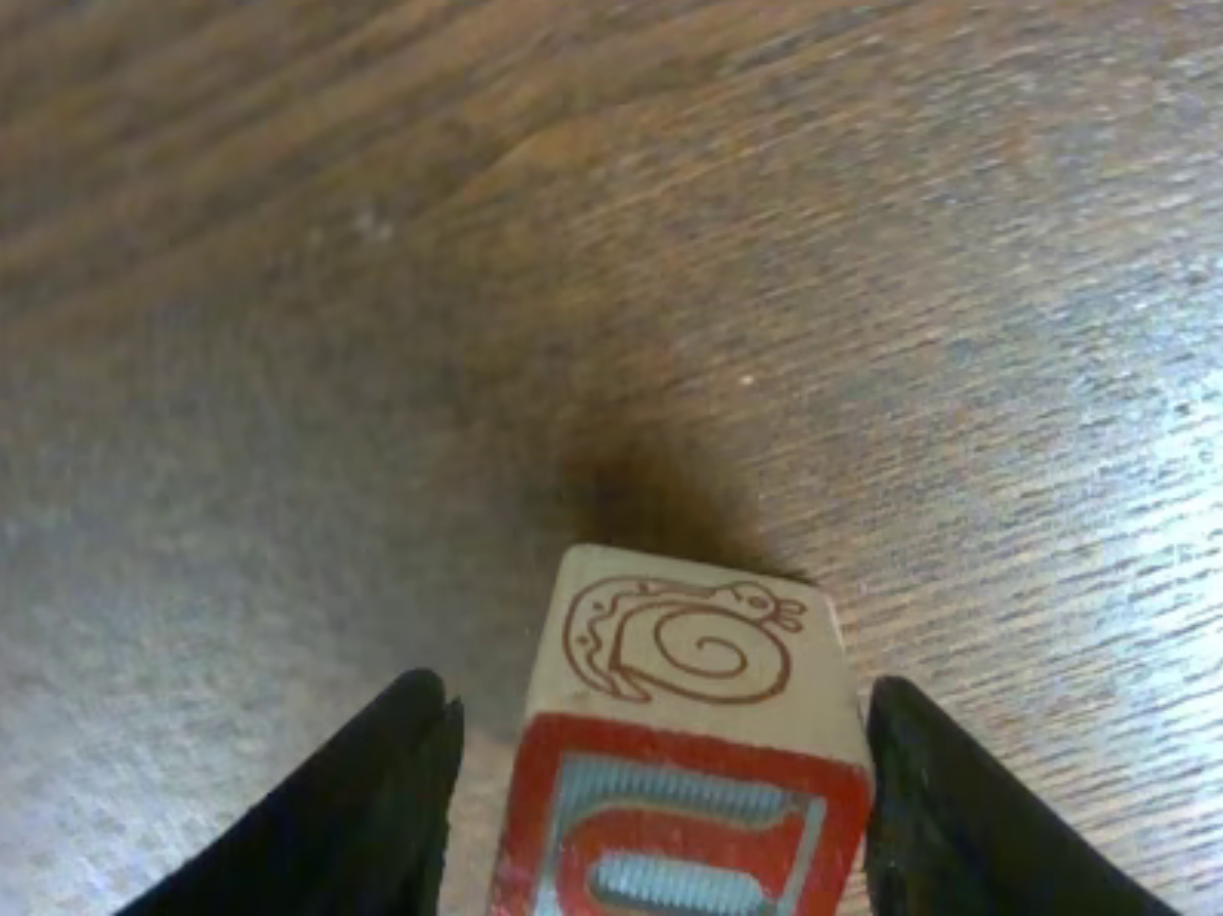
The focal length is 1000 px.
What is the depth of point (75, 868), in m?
0.127
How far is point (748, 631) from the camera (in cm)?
10.0
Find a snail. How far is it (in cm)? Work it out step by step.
Position in the image: (671, 637)
Edges: (563, 640), (782, 640)
Apparent size = 782 - 563 = 219 px
True size ≈ 2.2 cm
Distance from the camera = focal length · true size / apparent size = 1000 · 2.2 / 219 = 10.0 cm
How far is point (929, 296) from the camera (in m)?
0.104
